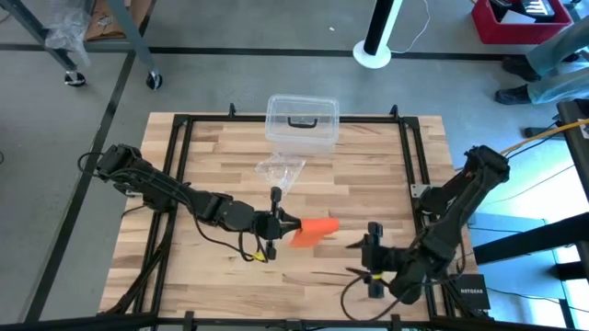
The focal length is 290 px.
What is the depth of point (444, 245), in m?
0.614
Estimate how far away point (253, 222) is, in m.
0.717
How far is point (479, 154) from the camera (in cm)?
69.7
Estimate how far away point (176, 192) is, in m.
0.686
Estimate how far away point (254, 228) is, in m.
0.719
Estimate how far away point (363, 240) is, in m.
0.750
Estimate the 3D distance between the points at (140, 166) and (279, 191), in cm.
32.2
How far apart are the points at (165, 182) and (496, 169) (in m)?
0.773
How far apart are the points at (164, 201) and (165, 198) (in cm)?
1.3
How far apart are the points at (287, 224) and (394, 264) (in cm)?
27.7
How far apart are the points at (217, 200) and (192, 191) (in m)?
0.063
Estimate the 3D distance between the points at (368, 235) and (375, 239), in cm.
1.8
